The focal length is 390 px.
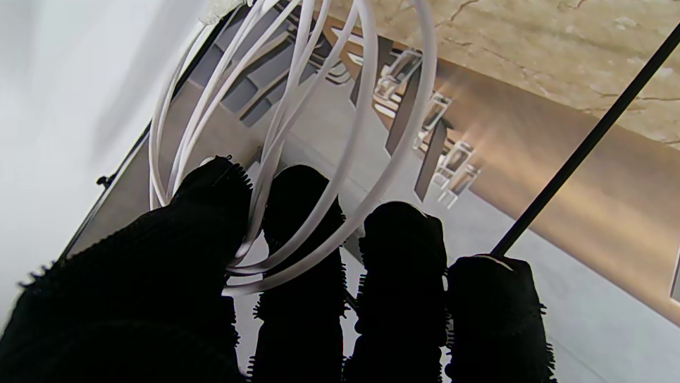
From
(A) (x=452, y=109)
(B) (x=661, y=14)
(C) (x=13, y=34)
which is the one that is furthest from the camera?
(C) (x=13, y=34)

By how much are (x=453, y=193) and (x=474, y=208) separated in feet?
0.114

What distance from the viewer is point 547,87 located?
45.0 cm

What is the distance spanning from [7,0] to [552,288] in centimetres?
140.7

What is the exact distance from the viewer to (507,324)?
102 millimetres

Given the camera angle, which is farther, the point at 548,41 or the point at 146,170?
the point at 146,170

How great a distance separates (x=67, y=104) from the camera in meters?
1.182

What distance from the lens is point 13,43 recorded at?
1018 mm

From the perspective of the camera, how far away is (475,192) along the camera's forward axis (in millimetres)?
535

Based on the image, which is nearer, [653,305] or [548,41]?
[548,41]

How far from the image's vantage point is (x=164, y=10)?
1271 millimetres

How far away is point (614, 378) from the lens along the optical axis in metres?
0.416

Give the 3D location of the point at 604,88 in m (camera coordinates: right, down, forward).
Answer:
(0.242, -0.094, 0.383)

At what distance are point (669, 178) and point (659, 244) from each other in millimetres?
70

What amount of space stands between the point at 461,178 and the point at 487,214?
60 mm

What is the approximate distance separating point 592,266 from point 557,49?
23.8cm

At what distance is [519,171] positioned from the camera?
1.681ft

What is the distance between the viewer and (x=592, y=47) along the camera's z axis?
13.58 inches

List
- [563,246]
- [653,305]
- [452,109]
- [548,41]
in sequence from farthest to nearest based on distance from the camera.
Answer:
[452,109]
[563,246]
[653,305]
[548,41]

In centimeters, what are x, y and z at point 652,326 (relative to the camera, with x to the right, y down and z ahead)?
(31.0, 13.5, 41.2)

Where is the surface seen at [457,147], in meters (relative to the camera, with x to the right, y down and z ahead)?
(0.163, -0.061, 0.563)

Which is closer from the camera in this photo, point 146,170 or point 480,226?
point 480,226

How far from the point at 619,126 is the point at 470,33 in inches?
7.19
